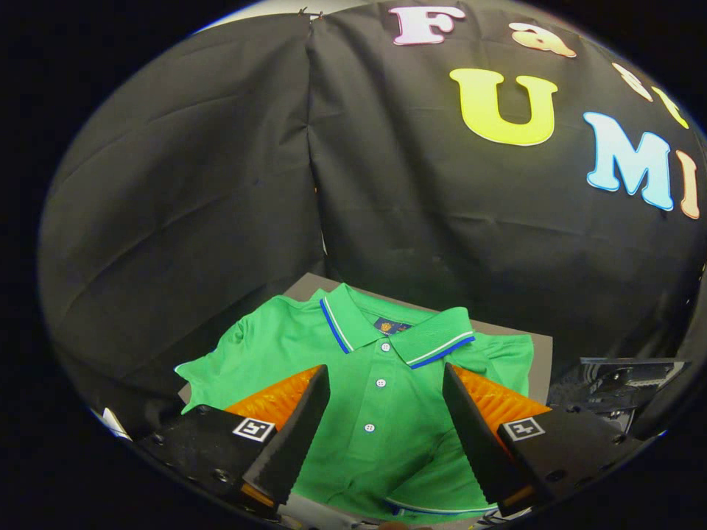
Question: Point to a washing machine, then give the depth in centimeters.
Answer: There isn't a washing machine in this view.

